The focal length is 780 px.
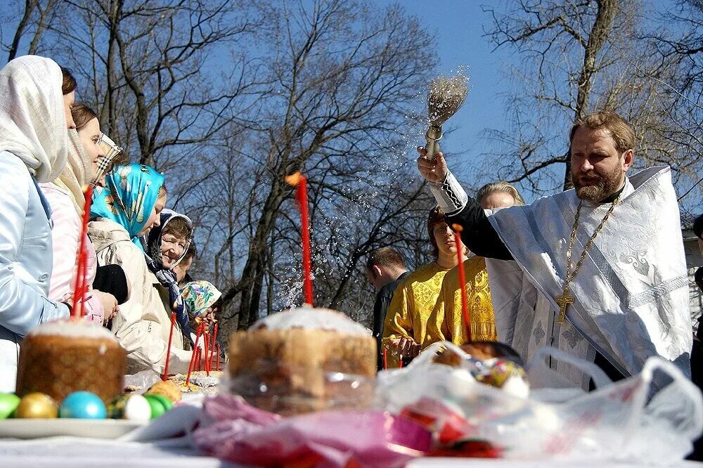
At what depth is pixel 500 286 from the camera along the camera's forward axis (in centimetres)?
367

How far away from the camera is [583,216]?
346 cm

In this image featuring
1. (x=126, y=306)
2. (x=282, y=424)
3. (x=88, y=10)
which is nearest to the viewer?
(x=282, y=424)

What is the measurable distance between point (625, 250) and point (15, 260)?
235 cm

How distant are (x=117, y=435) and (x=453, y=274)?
312 centimetres

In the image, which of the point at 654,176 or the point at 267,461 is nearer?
the point at 267,461

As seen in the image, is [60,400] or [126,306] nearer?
[60,400]

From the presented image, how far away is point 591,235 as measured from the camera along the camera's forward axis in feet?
11.1

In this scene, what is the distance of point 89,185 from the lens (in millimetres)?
3258

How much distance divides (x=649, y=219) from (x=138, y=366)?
2.67m

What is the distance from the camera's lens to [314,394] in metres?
1.17

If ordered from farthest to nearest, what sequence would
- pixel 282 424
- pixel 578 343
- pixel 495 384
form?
pixel 578 343 > pixel 495 384 > pixel 282 424

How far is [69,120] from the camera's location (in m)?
2.66

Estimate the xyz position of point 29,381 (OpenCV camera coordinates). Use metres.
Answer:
(-0.63, 0.29, 1.54)

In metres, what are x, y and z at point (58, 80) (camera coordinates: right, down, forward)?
(-0.97, -0.51, 2.59)

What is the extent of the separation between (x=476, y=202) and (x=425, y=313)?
1149 mm

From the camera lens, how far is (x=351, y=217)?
13172 millimetres

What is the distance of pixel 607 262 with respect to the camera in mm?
3277

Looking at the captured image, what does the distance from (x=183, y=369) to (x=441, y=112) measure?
7.52ft

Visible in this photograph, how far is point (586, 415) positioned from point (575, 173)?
7.93ft

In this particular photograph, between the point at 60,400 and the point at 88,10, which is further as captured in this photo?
the point at 88,10

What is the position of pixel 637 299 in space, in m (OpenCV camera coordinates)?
(1.15, 0.26, 3.15)

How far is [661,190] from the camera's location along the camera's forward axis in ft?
11.0
